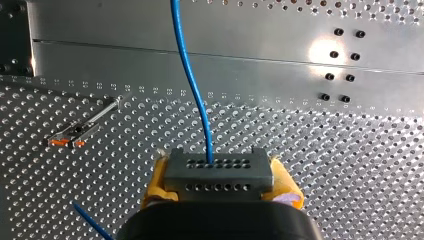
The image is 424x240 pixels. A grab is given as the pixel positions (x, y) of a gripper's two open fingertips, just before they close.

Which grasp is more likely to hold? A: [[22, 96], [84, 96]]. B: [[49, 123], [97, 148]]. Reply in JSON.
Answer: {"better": "B", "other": "misses"}

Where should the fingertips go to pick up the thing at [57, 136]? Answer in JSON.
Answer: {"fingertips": [[49, 120], [101, 144]]}

